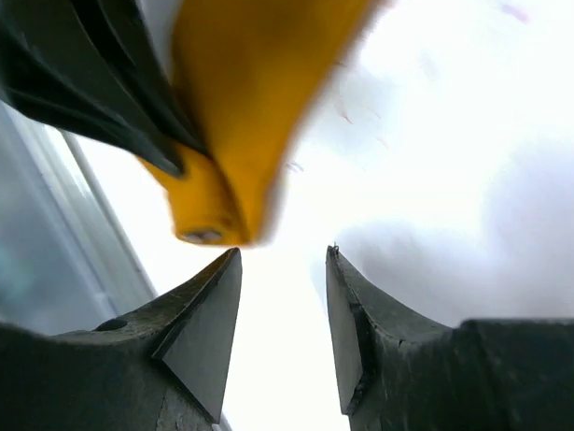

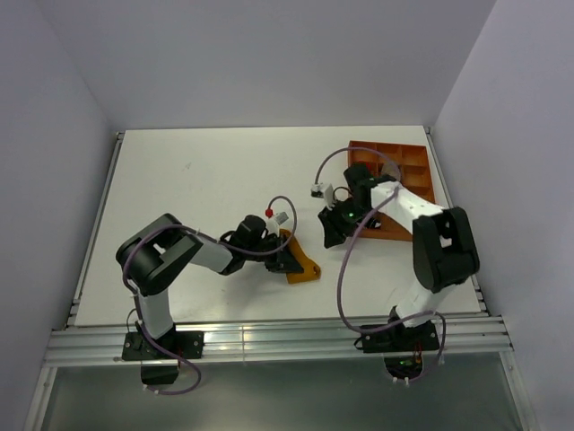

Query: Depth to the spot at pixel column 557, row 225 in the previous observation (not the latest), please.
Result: I'd estimate 12.8cm.
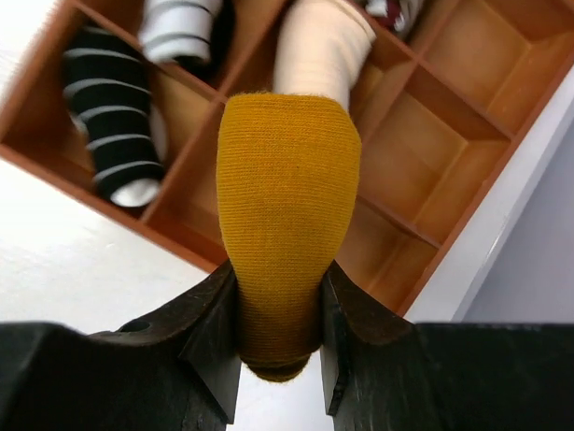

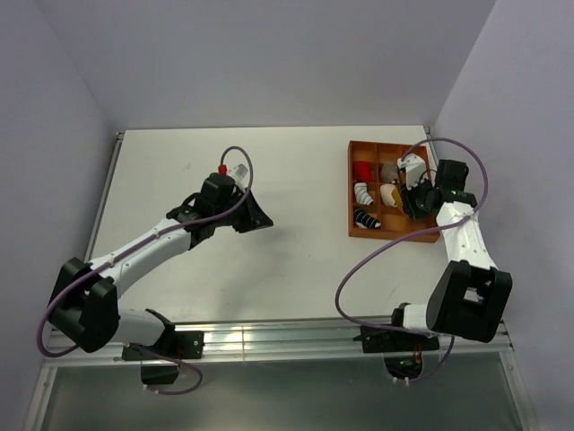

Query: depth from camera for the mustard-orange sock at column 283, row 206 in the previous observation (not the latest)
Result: Its depth is about 10.1cm.
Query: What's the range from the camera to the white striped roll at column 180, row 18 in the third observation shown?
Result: Depth: 18.4cm.
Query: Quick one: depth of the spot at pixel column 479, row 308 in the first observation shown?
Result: Looks like 15.5cm.
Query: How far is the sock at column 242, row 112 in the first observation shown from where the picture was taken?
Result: Around 18.0cm.
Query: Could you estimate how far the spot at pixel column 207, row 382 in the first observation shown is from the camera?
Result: Looks like 9.8cm.
